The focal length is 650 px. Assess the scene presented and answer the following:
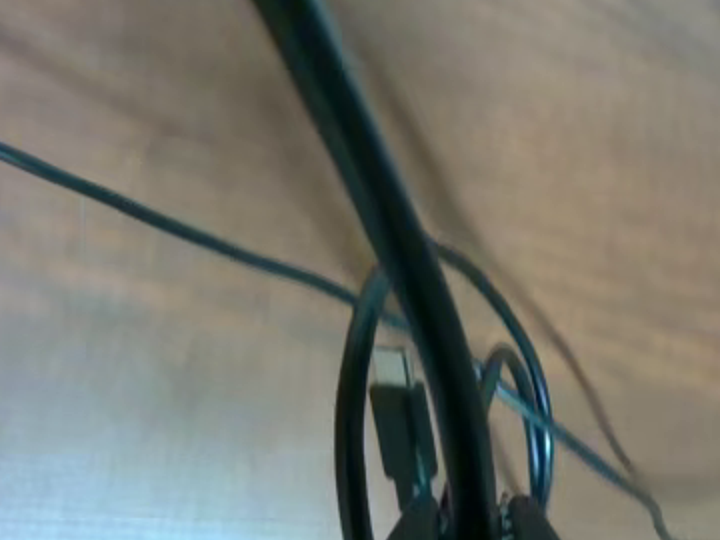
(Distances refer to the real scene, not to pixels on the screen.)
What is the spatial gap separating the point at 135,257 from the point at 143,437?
7.3cm

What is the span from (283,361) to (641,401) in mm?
199

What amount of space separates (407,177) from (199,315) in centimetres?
11.4

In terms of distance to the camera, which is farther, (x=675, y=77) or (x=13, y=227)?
(x=675, y=77)

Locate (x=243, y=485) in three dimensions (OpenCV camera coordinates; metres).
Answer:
(-0.049, 0.092, 0.287)

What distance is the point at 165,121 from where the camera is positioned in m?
0.292

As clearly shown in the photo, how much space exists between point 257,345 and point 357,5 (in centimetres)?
16.6

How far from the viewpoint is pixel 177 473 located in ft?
0.920

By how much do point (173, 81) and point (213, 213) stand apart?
57 millimetres

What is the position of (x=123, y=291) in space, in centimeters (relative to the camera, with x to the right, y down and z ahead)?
(-9.4, 0.9, 28.2)

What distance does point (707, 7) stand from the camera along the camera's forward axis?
0.379 m

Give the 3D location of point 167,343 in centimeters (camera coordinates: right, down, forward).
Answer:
(-7.8, 3.1, 28.4)

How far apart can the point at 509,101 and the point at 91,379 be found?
23.3 centimetres

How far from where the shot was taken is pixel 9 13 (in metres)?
0.281

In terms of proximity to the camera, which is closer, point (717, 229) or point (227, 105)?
point (227, 105)

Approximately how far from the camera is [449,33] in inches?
13.01

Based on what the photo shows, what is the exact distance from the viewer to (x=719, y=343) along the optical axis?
36.1 centimetres

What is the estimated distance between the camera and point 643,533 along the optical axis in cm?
33.6

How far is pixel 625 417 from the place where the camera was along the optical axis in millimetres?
339

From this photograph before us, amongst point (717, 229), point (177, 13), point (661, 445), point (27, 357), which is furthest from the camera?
point (717, 229)

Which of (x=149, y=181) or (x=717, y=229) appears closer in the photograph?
(x=149, y=181)

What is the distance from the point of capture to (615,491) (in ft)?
1.095

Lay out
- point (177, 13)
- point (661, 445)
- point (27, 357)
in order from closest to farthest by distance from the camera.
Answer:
point (27, 357) < point (177, 13) < point (661, 445)
